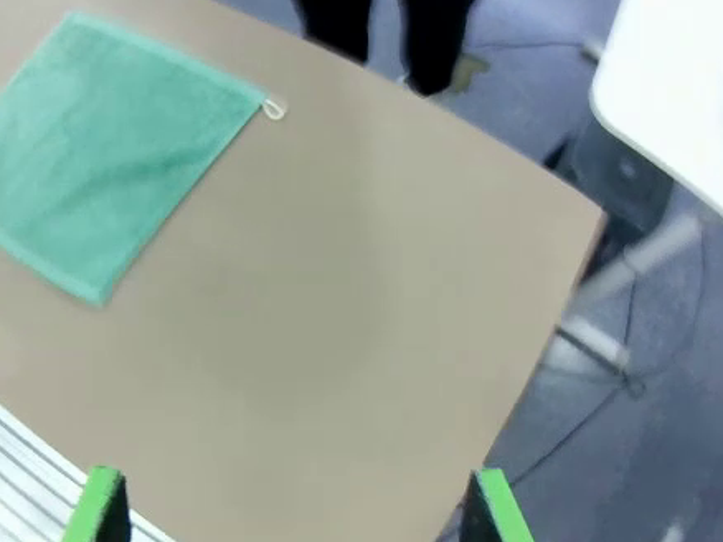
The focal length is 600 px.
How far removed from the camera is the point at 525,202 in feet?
2.37

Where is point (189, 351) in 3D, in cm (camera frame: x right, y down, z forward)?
(-18.3, 8.5, 61.4)

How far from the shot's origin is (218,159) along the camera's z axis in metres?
0.69

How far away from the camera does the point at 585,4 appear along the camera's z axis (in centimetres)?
207.8

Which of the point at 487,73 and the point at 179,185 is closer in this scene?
the point at 179,185

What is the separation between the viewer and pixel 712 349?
167.9 cm

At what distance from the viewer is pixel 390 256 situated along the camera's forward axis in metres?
0.68

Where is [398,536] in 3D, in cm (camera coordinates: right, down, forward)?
(4.3, 27.3, 57.9)

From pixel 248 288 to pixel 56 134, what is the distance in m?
0.33

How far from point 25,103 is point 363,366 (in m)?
0.56

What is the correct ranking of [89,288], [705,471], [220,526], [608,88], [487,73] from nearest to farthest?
[220,526] < [89,288] < [608,88] < [705,471] < [487,73]

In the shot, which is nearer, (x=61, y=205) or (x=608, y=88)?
(x=61, y=205)

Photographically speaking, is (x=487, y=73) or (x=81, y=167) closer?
(x=81, y=167)

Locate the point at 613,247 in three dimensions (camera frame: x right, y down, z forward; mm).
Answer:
(636, -66, 1421)

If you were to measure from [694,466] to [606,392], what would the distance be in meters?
0.39

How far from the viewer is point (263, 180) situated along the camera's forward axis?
0.69m

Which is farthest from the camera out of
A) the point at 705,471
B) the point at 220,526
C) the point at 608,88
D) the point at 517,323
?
the point at 705,471

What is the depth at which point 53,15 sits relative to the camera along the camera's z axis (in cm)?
74.6

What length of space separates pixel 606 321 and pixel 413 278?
1.21 meters

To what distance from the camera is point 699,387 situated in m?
1.64

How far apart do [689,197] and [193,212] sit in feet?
5.68

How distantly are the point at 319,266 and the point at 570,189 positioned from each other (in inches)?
13.48

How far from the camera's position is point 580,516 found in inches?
58.20
